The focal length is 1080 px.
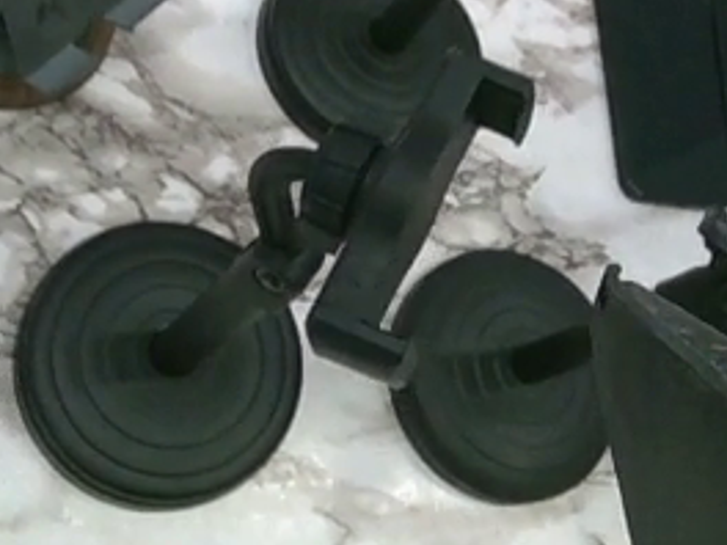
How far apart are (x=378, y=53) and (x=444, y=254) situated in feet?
0.32

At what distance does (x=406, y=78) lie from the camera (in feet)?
1.63

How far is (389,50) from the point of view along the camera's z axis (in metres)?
0.49

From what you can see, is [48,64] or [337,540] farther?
[337,540]

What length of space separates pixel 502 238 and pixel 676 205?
109 mm

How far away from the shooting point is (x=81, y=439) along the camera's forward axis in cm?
39.7

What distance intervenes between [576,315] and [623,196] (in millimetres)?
86

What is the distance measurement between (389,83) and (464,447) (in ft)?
0.54

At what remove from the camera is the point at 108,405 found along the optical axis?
0.40 m

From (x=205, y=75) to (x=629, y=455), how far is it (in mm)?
368

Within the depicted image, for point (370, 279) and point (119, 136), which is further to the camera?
point (119, 136)

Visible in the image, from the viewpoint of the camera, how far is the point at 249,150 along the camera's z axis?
472mm

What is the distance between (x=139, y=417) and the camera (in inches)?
15.98

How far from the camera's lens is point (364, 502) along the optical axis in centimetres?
45.0

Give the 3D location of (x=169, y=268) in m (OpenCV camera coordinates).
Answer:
(-0.077, -0.002, 0.428)

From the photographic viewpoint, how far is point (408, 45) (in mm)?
500

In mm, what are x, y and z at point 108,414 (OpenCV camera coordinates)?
(-94, 52, 402)

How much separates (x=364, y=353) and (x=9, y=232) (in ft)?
0.76

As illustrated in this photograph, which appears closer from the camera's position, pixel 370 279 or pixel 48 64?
pixel 370 279

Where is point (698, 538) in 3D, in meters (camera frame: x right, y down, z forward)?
(0.034, 0.027, 0.113)

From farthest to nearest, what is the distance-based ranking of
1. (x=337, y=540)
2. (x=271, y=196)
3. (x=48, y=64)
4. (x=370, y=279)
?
(x=337, y=540)
(x=48, y=64)
(x=271, y=196)
(x=370, y=279)

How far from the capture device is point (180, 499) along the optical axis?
40.9cm

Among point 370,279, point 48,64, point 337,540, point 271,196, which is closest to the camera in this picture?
point 370,279
